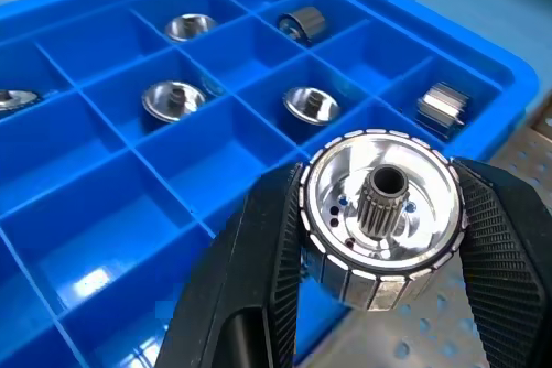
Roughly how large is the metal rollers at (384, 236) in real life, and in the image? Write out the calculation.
Physical size ≈ 3.7 cm
Edges: (377, 130), (389, 309)
Size in pixels = √((389 - 377)² + (309 - 130)²) = 179 px
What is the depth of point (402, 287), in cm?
8.0
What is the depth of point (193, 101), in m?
0.244
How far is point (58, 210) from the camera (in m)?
0.188
